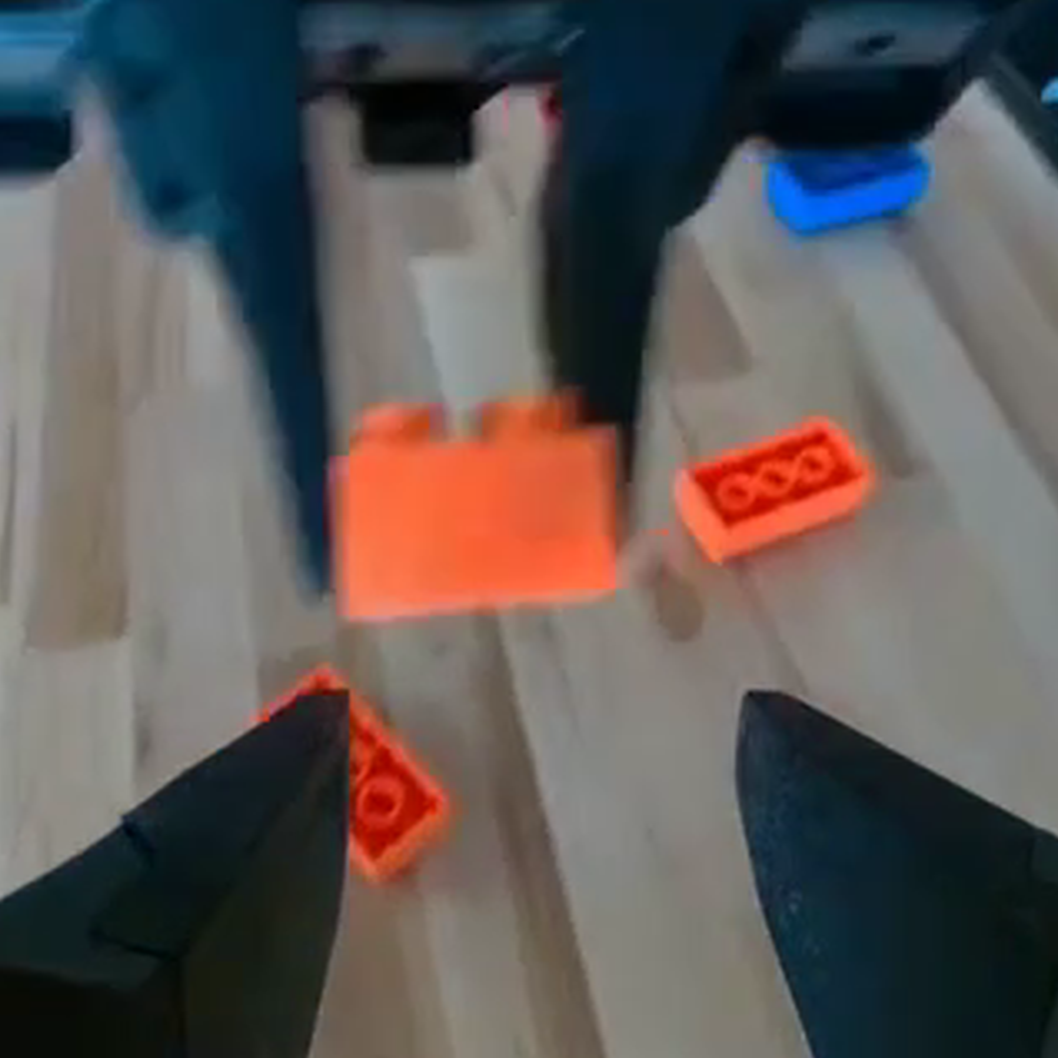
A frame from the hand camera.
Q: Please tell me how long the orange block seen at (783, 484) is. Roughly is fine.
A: 0.07 m.
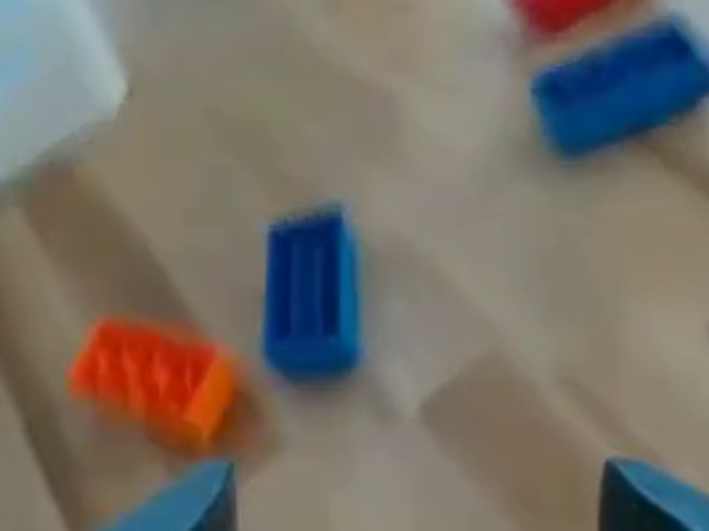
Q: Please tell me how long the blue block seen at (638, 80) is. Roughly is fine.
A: 0.07 m.
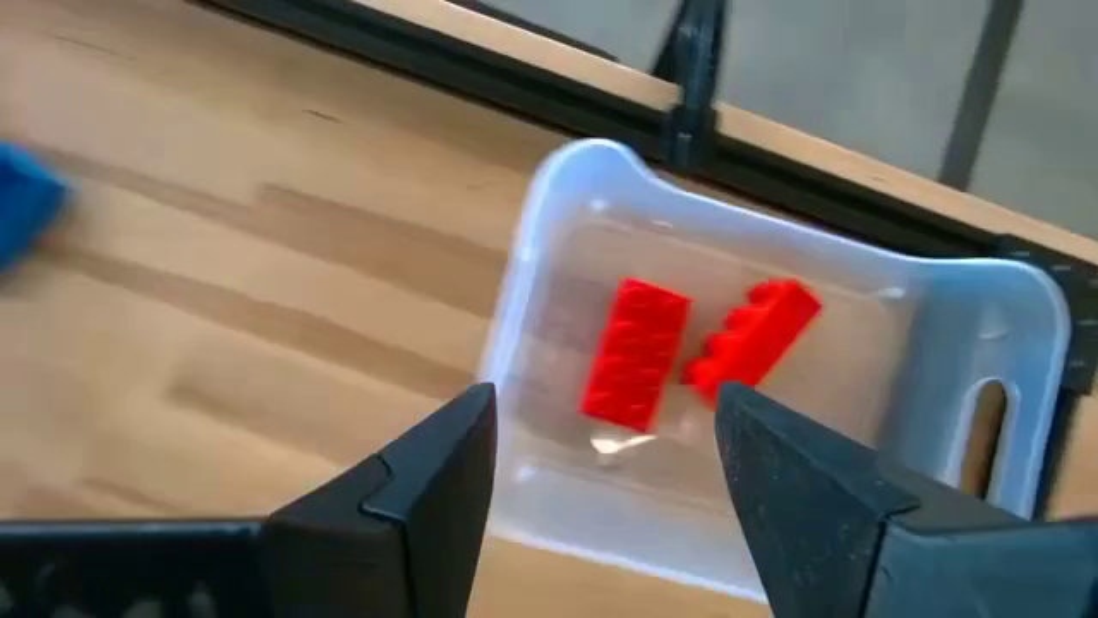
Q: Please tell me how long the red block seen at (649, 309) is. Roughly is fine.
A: 0.06 m.
